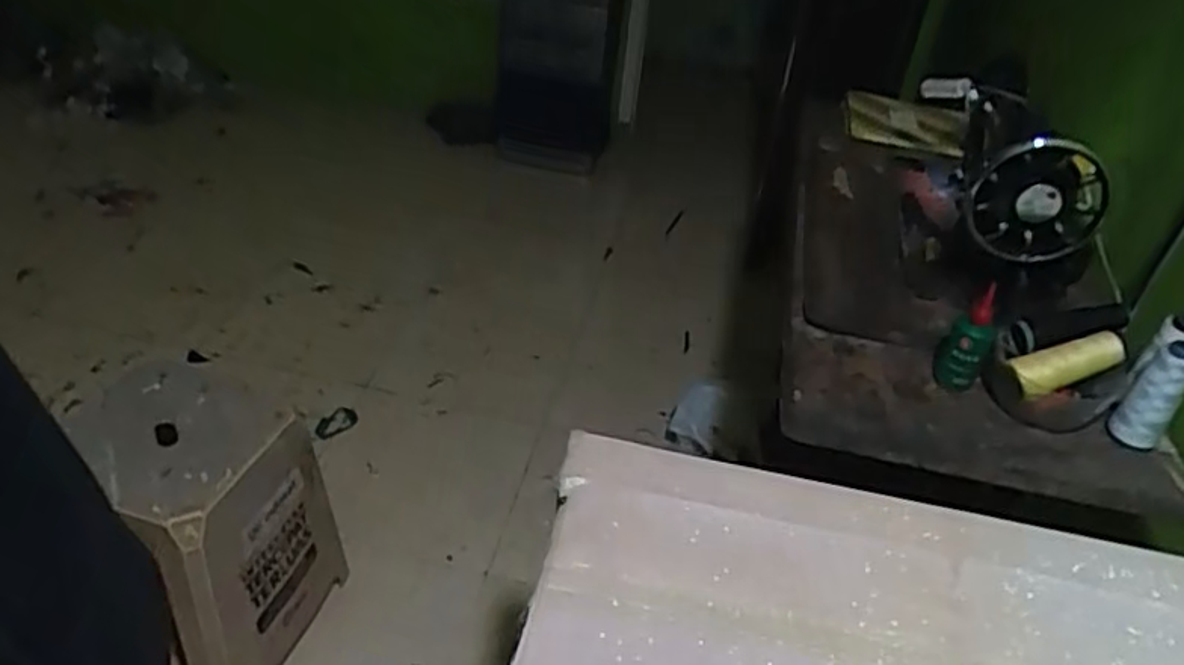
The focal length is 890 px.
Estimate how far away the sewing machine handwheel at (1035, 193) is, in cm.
91.5
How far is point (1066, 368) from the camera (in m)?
0.86
